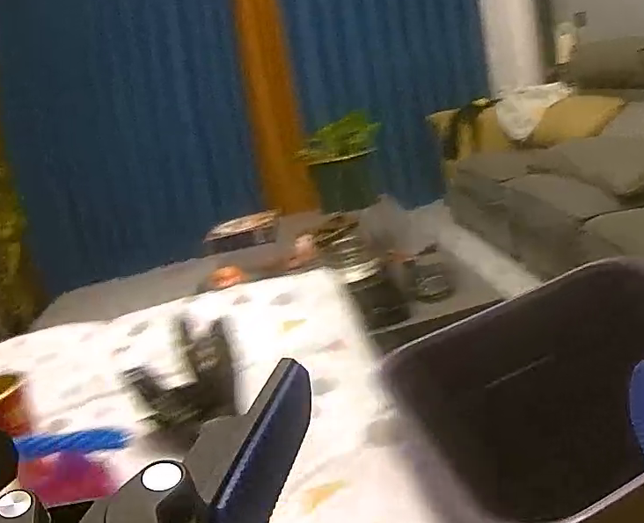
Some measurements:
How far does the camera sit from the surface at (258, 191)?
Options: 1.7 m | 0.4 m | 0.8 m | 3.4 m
3.4 m
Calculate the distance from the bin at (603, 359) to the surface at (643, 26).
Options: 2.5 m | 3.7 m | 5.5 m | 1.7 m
2.5 m
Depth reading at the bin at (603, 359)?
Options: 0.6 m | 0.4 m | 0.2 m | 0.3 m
0.4 m
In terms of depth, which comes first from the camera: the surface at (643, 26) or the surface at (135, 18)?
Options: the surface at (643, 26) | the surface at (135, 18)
the surface at (643, 26)
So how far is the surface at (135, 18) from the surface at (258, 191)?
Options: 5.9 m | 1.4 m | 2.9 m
1.4 m
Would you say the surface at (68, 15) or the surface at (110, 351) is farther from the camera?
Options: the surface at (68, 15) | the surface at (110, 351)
the surface at (68, 15)
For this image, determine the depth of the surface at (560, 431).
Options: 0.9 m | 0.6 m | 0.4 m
0.4 m
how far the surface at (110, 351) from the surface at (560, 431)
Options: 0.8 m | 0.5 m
0.5 m
